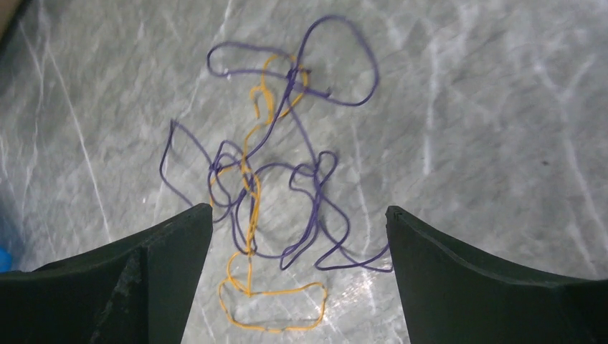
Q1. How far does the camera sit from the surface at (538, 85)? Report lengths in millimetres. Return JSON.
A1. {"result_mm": 177}

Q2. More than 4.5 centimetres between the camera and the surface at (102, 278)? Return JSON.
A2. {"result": true}

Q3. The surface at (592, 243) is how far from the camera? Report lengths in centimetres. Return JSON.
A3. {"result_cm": 18.0}

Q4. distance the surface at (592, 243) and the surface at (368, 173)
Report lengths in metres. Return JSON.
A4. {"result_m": 0.136}

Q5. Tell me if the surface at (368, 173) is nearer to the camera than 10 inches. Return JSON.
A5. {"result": true}

